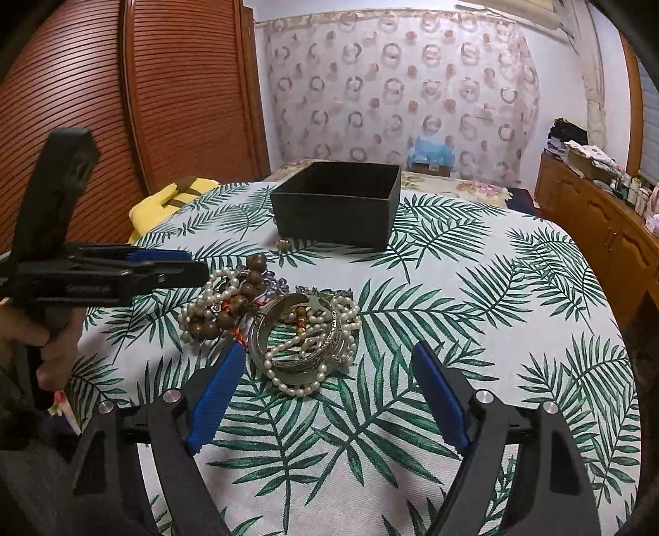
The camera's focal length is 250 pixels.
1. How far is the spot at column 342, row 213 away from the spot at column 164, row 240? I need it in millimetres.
281
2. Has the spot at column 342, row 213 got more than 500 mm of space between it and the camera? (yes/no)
no
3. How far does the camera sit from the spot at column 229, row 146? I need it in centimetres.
114.2
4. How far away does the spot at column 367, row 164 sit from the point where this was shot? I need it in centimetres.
32.8
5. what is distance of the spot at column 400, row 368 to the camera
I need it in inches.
6.1
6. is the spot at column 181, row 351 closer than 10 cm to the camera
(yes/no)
no
